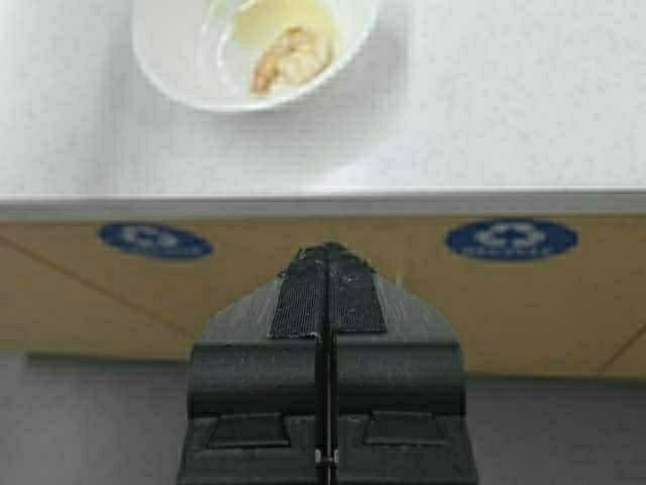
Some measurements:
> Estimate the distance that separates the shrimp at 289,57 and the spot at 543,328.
47.8 centimetres.
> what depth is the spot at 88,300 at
78.2 centimetres.
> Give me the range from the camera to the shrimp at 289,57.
40.8 centimetres.
